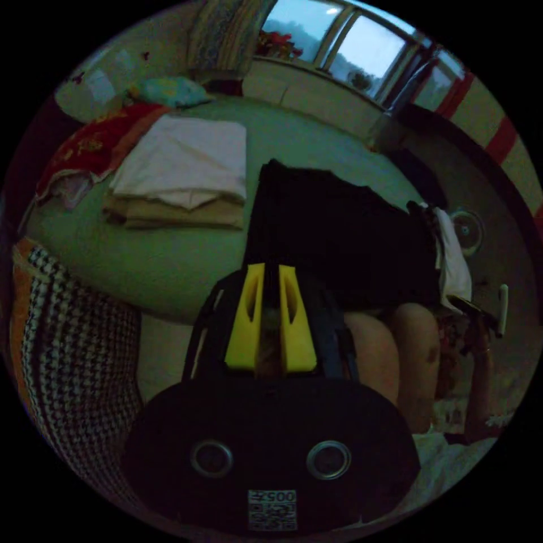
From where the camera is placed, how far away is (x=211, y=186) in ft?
1.350

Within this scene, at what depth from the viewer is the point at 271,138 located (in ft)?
2.449

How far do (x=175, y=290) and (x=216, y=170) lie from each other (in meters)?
0.396

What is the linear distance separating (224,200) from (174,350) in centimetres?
110.6

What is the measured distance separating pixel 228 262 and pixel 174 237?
0.607 ft

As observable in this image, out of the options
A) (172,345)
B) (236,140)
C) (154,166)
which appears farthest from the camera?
(172,345)

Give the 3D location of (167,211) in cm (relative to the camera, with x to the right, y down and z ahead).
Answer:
(-31.6, -19.1, 38.3)

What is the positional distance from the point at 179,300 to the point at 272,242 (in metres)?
0.336

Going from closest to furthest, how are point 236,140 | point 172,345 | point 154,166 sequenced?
point 154,166 → point 236,140 → point 172,345

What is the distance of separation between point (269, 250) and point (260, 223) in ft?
0.333

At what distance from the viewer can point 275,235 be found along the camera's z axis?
0.487 m

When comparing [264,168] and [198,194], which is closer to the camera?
[198,194]

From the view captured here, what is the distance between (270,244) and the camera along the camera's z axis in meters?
0.474

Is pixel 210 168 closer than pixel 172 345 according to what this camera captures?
Yes

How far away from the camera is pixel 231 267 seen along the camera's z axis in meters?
0.442

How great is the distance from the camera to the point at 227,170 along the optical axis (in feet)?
1.440

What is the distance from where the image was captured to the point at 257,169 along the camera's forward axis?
0.590 metres

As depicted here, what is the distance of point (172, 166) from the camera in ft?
1.240

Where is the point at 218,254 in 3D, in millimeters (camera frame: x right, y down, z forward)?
(-162, -65, 441)

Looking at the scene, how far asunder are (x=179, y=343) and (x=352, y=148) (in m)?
2.411

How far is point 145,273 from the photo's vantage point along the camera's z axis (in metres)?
0.381

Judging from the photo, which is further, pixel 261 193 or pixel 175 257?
pixel 261 193

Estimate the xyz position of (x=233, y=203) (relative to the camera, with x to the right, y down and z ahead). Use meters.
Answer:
(-0.133, -0.237, 0.476)
